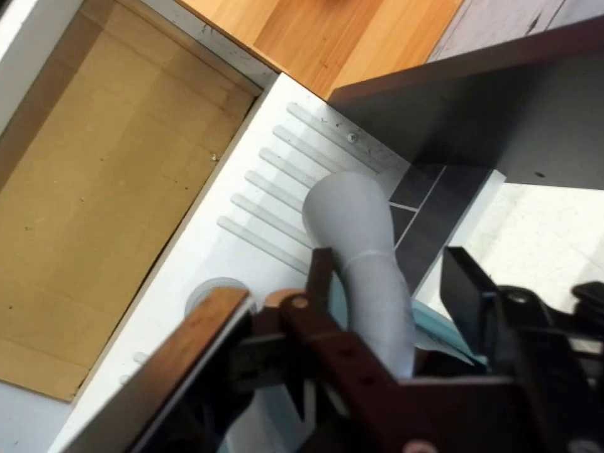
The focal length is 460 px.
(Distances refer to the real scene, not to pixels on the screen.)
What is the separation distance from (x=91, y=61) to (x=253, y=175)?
0.566 feet

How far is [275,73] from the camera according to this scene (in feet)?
1.047

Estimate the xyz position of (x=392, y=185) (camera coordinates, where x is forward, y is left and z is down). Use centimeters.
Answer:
(32.9, -6.5, -3.0)

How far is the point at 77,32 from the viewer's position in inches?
14.22

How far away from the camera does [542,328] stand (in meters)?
0.112

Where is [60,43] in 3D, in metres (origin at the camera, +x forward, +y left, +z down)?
(0.359, 0.184, -0.140)

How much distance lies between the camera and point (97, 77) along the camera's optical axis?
0.371 metres

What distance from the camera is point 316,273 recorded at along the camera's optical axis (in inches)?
5.56

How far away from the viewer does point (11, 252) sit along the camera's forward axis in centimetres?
37.8

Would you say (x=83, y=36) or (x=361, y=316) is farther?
(x=83, y=36)

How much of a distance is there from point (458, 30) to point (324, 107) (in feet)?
0.328

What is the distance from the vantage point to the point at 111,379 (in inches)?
12.62

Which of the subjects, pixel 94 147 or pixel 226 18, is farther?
pixel 94 147

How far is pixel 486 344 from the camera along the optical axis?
141mm

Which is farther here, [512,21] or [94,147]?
[94,147]

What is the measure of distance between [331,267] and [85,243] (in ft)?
1.027

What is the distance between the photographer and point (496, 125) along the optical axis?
193 mm

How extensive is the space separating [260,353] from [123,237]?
0.316m

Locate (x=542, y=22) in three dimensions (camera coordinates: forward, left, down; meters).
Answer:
(0.207, -0.109, -0.093)

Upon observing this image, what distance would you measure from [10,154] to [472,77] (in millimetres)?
349

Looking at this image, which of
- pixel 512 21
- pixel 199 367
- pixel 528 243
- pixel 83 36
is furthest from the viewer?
pixel 528 243

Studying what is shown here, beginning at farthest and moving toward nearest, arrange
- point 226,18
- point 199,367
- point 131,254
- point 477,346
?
point 131,254 > point 226,18 > point 477,346 > point 199,367

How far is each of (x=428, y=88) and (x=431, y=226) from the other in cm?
8.8
